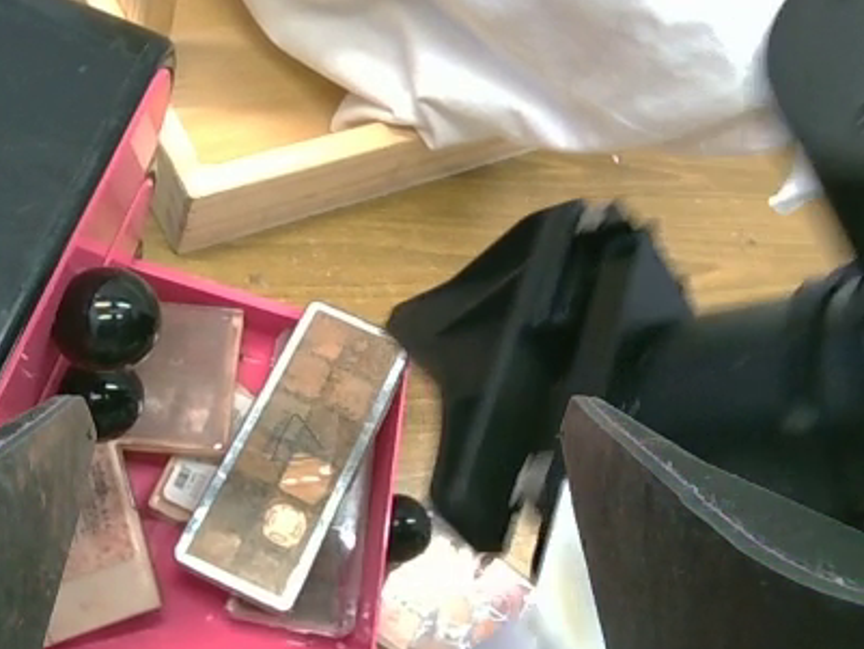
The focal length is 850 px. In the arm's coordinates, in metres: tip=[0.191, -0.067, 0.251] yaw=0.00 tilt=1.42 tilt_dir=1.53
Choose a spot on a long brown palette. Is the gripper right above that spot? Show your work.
Long brown palette: pixel (261, 518)
Spot straight below the gripper: (167, 642)
Error right in the picture ≈ 0.028 m
Error up in the picture ≈ 0.042 m
Picture right, in the arm's axes = (cos(yaw), sin(yaw)) = (cos(0.00), sin(0.00)) = (1.000, 0.000)
Picture up, in the arm's axes = (-sin(yaw), cos(yaw)) = (0.000, 1.000)
Move = error right × picture right + error up × picture up = 0.028 × (1.000, 0.000) + 0.042 × (0.000, 1.000) = (0.028, 0.042) m
Goal = tip + move = (0.191, -0.067) + (0.028, 0.042) = (0.219, -0.025) m
Distance to move = √(0.028² + 0.042²) = 0.050 m
Lined up (within 0.02 m)? 0.050 ≥ 0.02, so no
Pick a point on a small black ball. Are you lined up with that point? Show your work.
Small black ball: pixel (108, 311)
Spot straight below the gripper: (167, 642)
Error right in the picture ≈ -0.041 m
Error up in the picture ≈ 0.059 m
Picture right, in the arm's axes = (cos(yaw), sin(yaw)) = (cos(0.00), sin(0.00)) = (1.000, 0.000)
Picture up, in the arm's axes = (-sin(yaw), cos(yaw)) = (0.000, 1.000)
Move = error right × picture right + error up × picture up = -0.041 × (1.000, 0.000) + 0.059 × (0.000, 1.000) = (-0.041, 0.059) m
Goal = tip + move = (0.191, -0.067) + (-0.041, 0.059) = (0.150, -0.008) m
Distance to move = √((-0.041)² + 0.059²) = 0.072 m
Lined up (within 0.02 m)? 0.072 ≥ 0.02, so no
